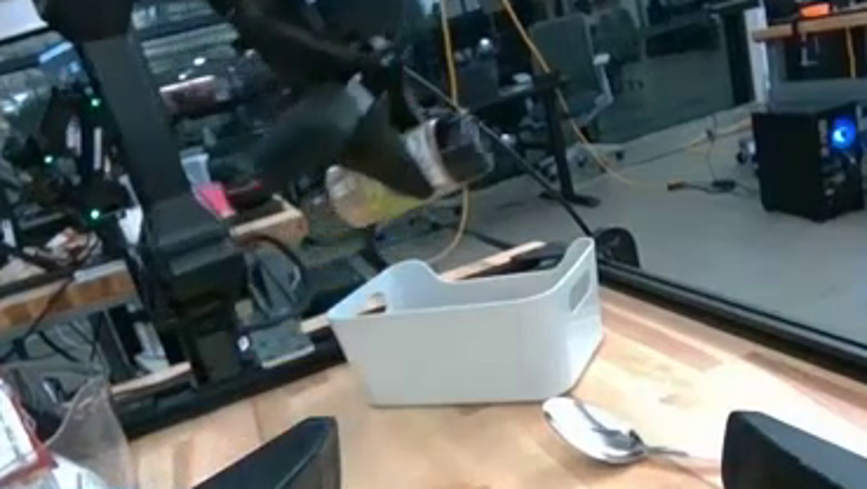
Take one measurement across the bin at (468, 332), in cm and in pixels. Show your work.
Actual size: about 20.3 cm
Edges: (340, 347), (599, 314)
Size in pixels = sqrt((599 - 340)^2 + (347 - 314)^2) = 261 px
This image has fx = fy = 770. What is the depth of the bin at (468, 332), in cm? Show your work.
Depth = focal length * actual size / size in pixels = 770 * 20.3 / 261 = 59.9 cm
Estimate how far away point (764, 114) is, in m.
3.478
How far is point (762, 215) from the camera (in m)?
3.704
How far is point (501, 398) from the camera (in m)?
0.569
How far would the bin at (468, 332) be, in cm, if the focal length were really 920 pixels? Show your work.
Depth = focal length * actual size / size in pixels = 920 * 20.3 / 261 = 71.6 cm
